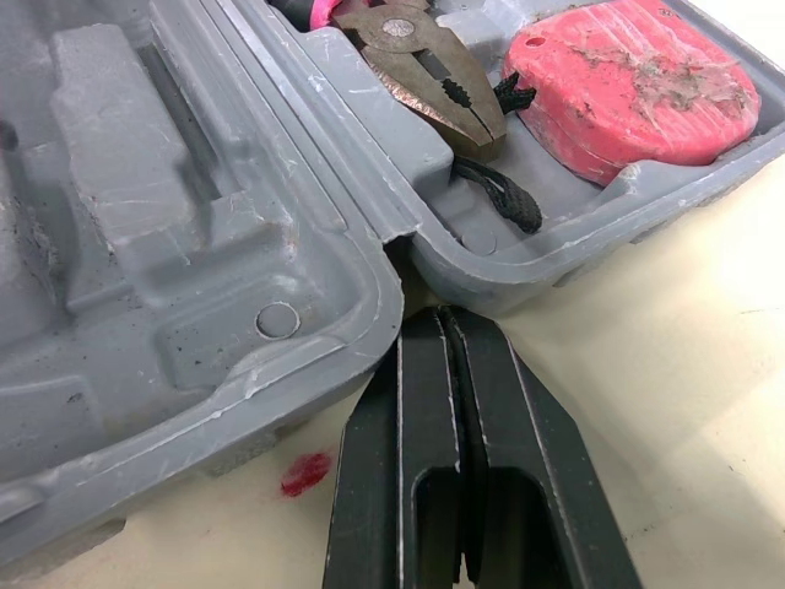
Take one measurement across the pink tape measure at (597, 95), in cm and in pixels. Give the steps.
Real size ≈ 5.6 cm
Opposite edges: (519, 112), (739, 65)
Size in the image = √((739 - 519)² + (112 - 65)²) = 225 px
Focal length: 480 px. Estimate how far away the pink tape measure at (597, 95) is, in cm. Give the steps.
Depth = focal length · real size / size in the image = 480 · 5.6 / 225 = 11.9 cm
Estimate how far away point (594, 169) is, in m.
0.115
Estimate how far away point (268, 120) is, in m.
0.098
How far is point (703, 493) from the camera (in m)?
0.096
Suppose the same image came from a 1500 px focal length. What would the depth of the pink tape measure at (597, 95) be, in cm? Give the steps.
Depth = focal length · real size / size in the image = 1500 · 5.6 / 225 = 37.3 cm
